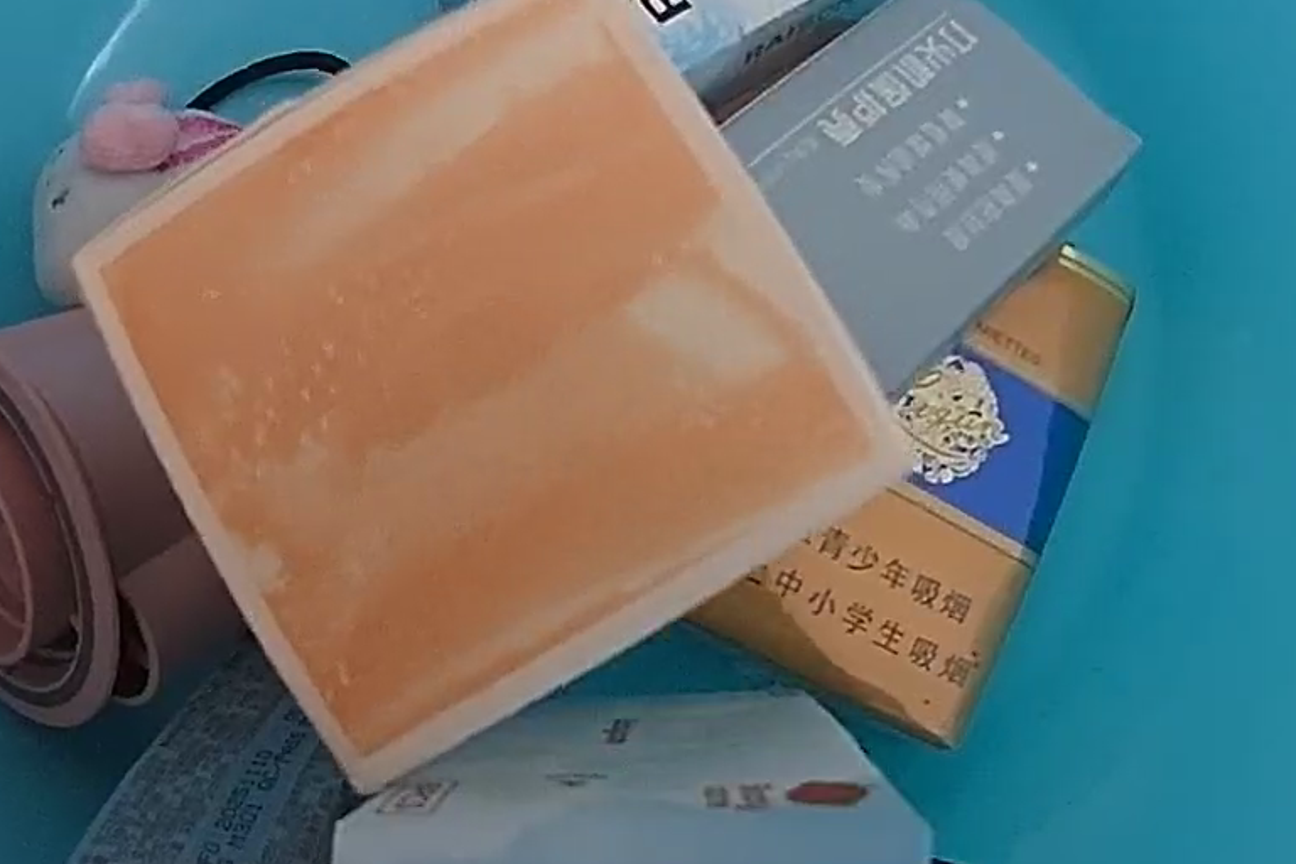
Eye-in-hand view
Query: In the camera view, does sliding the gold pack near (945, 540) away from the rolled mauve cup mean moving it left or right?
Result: right
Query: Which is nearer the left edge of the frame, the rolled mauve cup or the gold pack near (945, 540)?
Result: the rolled mauve cup
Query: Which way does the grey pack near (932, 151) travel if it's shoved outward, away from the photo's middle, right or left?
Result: right
